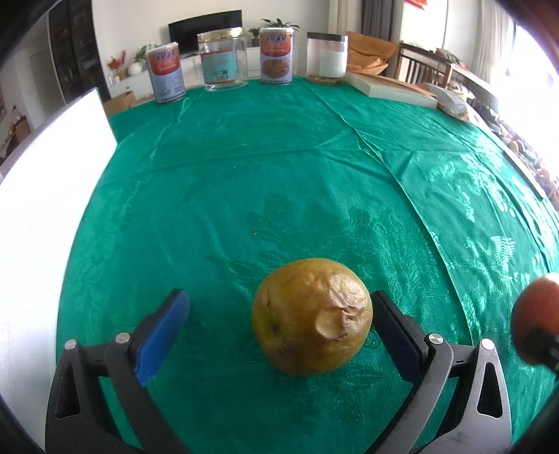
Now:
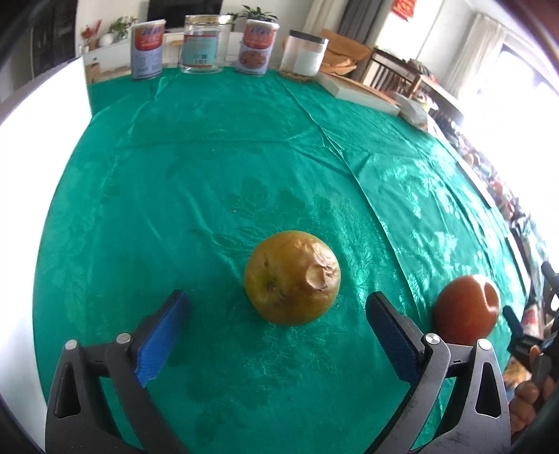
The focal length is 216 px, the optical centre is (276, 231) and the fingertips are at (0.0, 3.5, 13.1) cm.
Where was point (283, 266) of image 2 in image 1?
[287, 309]
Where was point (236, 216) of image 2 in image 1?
[257, 239]
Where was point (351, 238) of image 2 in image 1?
[395, 256]
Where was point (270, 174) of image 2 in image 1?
[297, 188]
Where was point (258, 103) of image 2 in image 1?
[285, 112]
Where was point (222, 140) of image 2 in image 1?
[245, 155]
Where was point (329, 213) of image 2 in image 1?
[367, 227]
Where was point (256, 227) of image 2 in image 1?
[279, 251]
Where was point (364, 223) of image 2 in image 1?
[410, 235]
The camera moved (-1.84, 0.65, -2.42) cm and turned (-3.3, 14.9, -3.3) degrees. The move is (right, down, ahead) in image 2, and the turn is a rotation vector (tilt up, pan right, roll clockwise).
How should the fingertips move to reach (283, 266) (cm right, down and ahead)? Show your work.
Match in image 1: (287, 309)
Lens distortion: small
With the camera's turn undone = (287, 309) rotated by (3.3, -14.9, 3.3) degrees = (226, 296)
Shift in x = 226 - 283 = -57 px
Pixels from centre = 226 - 276 = -50 px
Depth = (focal length * move right - pixels from centre * move ahead) / shift = (216 * (-1.84) - (-50) * (-2.42)) / (-57) = (-397.44 - 121) / (-57) = -518.44 / (-57) = 9.1 cm
Right of the camera = (x - centre x) * depth / focal length = (283 - 276) * 9.1 / 216 = 0.3 cm
Down from the camera = (y - centre y) * depth / focal length = (266 - 231) * 9.1 / 216 = 1.5 cm
Offset = (right, down, depth) - fingertips = (0.3, 1.5, 9.1) - (0.0, 3.5, 13.1) = (0.3, -2.0, -4.0) cm
Between the fingers? no
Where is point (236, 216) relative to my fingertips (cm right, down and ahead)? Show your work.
Match in image 1: (257, 239)
Lens distortion: small
With the camera's turn undone = (257, 239) rotated by (3.3, -14.9, 3.3) degrees = (198, 224)
Shift in x = 198 - 236 = -38 px
Pixels from centre = 198 - 276 = -78 px
Depth = (focal length * move right - pixels from centre * move ahead) / shift = (216 * (-1.84) - (-78) * (-2.42)) / (-38) = (-397.44 - 188.76) / (-38) = -586.2 / (-38) = 15.4 cm
Right of the camera = (x - centre x) * depth / focal length = (236 - 276) * 15.4 / 216 = -2.9 cm
Down from the camera = (y - centre y) * depth / focal length = (216 - 231) * 15.4 / 216 = -1.1 cm
Offset = (right, down, depth) - fingertips = (-2.9, -1.1, 15.4) - (0.0, 3.5, 13.1) = (-2.9, -4.6, 2.3) cm
Between the fingers? no
